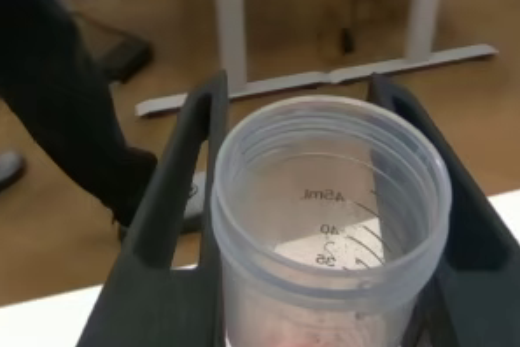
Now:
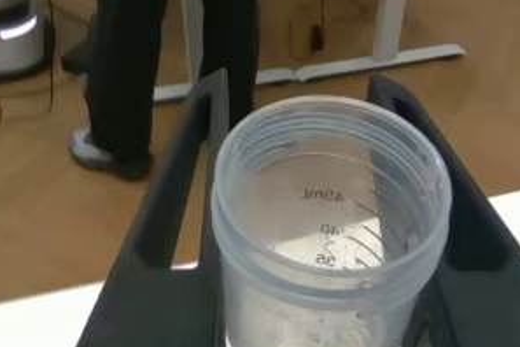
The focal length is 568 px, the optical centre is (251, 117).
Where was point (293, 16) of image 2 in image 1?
[320, 21]
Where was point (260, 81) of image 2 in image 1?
[291, 84]
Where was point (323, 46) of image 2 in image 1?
[353, 49]
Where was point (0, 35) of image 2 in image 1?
hidden
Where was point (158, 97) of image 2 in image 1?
hidden
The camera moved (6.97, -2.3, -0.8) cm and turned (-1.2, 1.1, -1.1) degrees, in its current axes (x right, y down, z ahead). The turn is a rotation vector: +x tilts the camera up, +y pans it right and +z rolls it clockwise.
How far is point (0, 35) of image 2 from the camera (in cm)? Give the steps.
In image 1: hidden, so can't triangulate
Depth: about 171.0 cm
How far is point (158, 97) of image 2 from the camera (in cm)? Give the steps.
In image 1: hidden, so can't triangulate
Depth: about 168.3 cm
